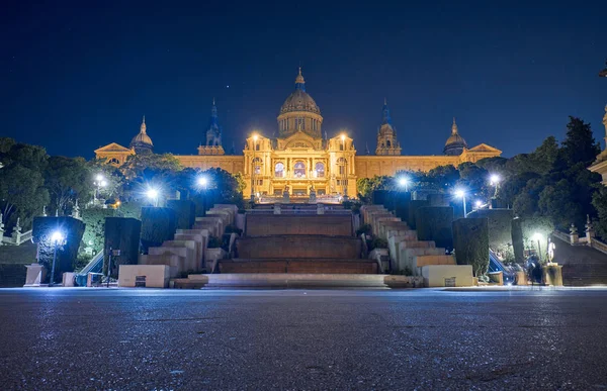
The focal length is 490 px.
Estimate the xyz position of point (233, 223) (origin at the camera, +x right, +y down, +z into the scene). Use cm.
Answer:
(-436, 176, 3006)

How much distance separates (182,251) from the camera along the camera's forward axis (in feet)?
62.6

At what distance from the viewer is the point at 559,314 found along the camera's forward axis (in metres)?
5.02

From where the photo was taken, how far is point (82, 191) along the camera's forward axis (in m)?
50.5

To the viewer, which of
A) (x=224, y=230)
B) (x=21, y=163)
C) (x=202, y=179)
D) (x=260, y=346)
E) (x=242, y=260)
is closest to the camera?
(x=260, y=346)

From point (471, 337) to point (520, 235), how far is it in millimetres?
28820

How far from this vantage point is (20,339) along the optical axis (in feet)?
10.0

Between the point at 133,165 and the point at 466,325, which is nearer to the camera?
the point at 466,325

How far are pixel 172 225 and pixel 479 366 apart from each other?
20.8 meters

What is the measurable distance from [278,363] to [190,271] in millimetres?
17689

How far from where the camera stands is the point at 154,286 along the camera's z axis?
16484 millimetres

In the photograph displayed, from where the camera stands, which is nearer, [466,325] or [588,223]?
[466,325]

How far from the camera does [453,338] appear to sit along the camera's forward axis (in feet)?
10.3

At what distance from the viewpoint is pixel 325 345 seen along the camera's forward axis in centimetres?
287

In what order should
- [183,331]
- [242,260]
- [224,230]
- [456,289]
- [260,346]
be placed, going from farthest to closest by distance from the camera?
[224,230]
[242,260]
[456,289]
[183,331]
[260,346]

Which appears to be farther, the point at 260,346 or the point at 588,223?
the point at 588,223

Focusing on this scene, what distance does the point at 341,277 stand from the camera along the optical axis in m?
17.0

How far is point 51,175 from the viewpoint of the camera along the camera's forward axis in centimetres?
4888

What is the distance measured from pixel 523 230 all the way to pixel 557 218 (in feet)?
14.5

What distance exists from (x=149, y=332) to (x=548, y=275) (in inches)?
767

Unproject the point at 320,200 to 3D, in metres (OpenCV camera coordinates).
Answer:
(2.57, 0.78, 74.75)

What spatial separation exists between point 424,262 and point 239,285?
269 inches

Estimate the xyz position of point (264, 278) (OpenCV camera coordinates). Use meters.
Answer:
(-1.36, 2.89, 16.89)
